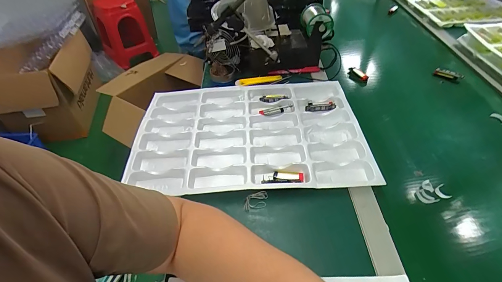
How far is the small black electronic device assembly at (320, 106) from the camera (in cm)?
63.2
